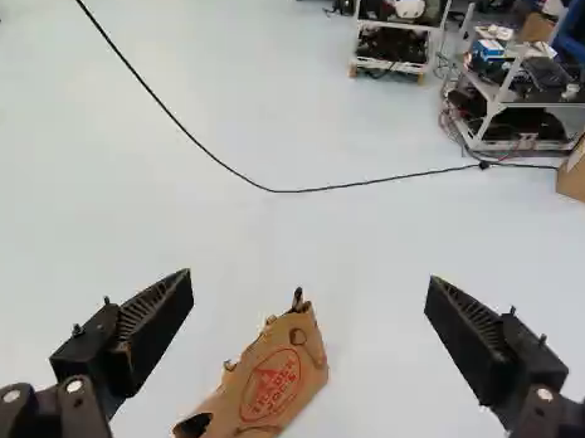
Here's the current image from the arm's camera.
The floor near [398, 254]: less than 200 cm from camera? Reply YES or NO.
YES
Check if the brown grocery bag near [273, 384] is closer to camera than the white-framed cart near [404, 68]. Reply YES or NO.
YES
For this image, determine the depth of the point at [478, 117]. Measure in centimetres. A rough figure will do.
Depth: 161 cm.
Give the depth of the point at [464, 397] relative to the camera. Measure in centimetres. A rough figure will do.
It's about 85 cm away.
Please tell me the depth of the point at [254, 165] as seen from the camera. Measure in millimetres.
Approximately 1545 mm.
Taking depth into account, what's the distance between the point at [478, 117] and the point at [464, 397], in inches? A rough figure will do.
Around 56 in.
